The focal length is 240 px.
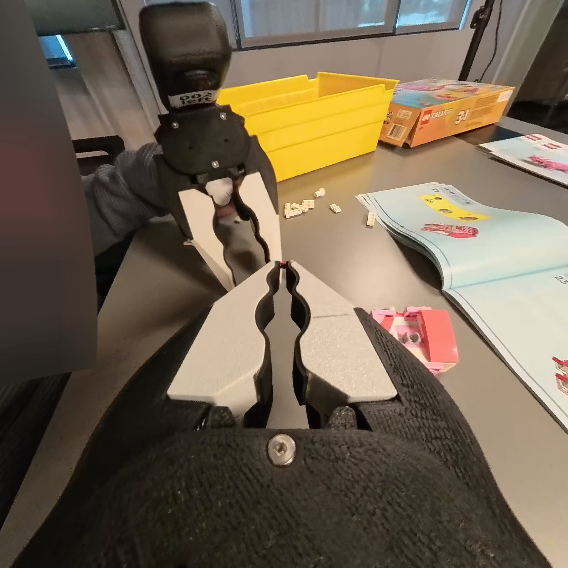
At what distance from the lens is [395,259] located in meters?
0.25

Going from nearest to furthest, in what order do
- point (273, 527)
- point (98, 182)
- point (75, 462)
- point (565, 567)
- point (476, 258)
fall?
point (273, 527) < point (565, 567) < point (75, 462) < point (476, 258) < point (98, 182)

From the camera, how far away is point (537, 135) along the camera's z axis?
0.43 m

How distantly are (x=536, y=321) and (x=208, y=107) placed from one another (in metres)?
0.31

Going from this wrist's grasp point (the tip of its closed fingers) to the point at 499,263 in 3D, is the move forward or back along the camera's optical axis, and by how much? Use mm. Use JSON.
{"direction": "forward", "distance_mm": 58}

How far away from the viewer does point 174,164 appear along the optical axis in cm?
19.3

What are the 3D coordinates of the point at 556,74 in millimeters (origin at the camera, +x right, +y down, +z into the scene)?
(2746, -2108, 2400)

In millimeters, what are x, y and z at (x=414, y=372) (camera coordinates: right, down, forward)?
(38, 26, 70)

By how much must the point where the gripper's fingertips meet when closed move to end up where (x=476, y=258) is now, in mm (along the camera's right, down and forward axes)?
(170, -9, 57)

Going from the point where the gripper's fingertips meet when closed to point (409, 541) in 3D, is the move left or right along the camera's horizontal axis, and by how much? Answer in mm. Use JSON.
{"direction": "right", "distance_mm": 21}

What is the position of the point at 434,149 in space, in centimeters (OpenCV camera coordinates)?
(27.5, -24.5, 43.5)

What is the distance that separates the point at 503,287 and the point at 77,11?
1725mm

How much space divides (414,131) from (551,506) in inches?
19.36

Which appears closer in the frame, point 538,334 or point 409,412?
point 409,412

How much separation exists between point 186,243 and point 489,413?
0.31 metres

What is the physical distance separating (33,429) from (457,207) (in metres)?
0.47

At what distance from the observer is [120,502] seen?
0.141 ft

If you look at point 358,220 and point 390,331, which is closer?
point 390,331

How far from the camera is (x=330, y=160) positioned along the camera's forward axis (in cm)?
40.9

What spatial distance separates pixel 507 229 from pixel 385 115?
0.30 m

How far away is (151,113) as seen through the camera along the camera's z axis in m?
2.25

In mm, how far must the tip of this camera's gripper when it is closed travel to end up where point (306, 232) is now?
146

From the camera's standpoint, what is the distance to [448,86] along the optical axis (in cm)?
49.4

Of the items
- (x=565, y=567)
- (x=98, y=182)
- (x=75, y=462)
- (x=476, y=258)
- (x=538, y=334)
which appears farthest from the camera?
(x=98, y=182)

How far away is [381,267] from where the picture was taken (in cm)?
23.8

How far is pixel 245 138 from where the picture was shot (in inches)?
8.13
